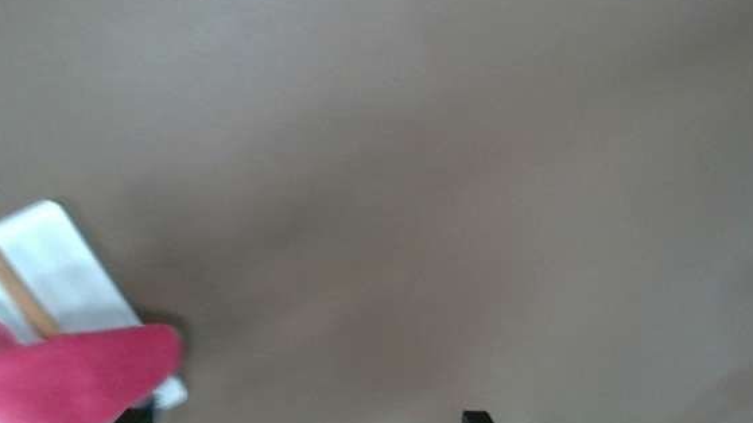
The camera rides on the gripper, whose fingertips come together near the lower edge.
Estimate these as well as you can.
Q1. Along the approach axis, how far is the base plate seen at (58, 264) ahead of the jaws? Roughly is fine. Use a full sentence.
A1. The forward offset of the base plate seen at (58, 264) from the gripper's fingertips along the gripper's pointing direction is 33 cm.

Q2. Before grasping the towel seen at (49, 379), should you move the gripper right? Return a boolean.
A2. False

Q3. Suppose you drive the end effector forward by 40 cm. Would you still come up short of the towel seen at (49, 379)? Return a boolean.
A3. False

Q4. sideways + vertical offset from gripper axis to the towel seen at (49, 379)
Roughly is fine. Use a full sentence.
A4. The sideways and vertical offset from the gripper's axis to the towel seen at (49, 379) is 22 cm left and 8 cm down.

